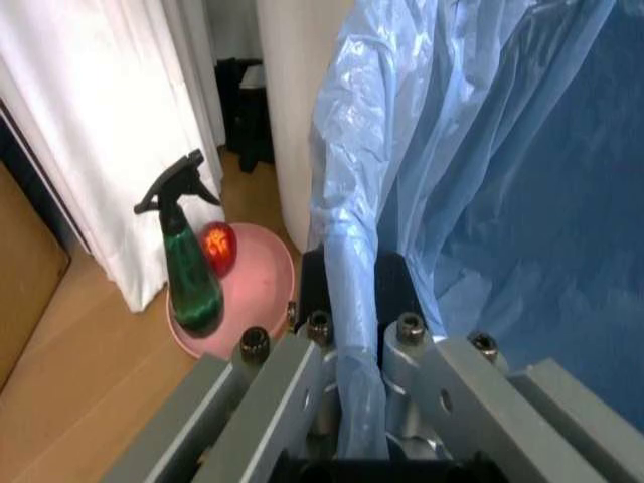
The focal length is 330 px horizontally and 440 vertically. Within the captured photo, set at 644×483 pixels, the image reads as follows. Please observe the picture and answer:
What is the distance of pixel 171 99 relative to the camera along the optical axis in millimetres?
450

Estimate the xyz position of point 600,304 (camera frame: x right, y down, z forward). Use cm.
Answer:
(18.2, 3.0, 21.2)

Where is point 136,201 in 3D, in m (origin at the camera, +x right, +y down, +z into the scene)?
(-0.270, -0.045, 0.476)

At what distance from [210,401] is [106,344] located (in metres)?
0.56

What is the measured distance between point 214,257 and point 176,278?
8.0 cm

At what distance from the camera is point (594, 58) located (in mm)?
171

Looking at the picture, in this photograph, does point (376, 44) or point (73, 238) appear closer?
point (376, 44)

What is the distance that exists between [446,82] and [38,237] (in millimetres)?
645

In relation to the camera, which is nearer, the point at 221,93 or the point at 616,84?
the point at 616,84

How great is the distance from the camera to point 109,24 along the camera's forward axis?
374mm

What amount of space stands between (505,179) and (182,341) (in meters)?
0.47

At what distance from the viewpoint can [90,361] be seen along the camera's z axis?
0.51 metres

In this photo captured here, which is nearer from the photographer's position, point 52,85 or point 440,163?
point 440,163

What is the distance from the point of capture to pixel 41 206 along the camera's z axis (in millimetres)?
556

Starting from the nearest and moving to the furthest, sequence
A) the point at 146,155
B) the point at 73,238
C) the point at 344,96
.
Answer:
the point at 344,96, the point at 146,155, the point at 73,238

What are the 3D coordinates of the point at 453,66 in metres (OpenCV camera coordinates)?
(0.065, -0.064, 0.159)

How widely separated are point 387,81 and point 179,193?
0.34 metres

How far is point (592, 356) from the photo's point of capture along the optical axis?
214 mm

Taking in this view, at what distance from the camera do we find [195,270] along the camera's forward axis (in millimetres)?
466

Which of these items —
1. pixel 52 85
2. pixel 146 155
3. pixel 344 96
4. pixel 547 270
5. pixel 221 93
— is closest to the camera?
pixel 344 96

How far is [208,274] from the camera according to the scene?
491 mm

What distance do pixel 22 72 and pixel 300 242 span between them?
1.299 ft

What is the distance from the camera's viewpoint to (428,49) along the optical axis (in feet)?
0.46
